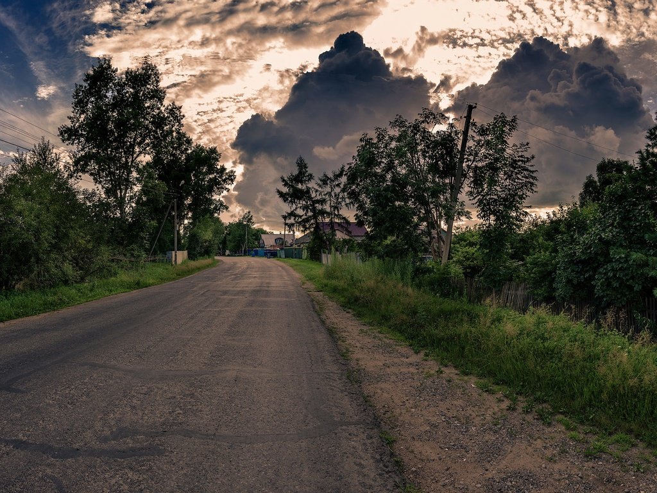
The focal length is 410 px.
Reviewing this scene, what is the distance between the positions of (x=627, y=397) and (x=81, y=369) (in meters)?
7.42

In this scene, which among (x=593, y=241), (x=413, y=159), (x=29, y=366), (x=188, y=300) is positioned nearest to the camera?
(x=29, y=366)

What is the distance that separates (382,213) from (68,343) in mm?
12927

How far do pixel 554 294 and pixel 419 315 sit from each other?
4536mm

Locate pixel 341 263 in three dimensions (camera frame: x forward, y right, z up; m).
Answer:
(23.98, 0.77, -0.99)

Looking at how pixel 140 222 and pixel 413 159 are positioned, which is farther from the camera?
pixel 140 222

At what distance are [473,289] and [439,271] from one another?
2.12 m

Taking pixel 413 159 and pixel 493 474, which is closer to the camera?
pixel 493 474

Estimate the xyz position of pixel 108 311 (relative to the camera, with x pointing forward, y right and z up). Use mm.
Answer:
(12383, -6655, -1966)

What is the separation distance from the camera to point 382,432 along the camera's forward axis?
433 cm

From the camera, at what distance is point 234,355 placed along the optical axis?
23.7 ft

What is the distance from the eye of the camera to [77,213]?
19.1 metres

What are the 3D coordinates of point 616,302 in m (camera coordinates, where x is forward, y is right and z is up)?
(10.08, 7.09, -1.38)

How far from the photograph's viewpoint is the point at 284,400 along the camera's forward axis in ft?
16.6

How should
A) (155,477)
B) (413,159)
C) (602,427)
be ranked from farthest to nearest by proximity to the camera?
1. (413,159)
2. (602,427)
3. (155,477)

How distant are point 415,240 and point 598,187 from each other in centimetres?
2632

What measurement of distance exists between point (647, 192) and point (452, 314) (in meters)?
6.78

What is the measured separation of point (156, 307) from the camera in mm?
13102

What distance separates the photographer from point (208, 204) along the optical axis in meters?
46.6

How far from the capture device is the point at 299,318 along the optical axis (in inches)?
456

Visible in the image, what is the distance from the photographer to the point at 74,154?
3412cm

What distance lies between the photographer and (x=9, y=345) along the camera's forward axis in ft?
25.8

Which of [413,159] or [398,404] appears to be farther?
[413,159]
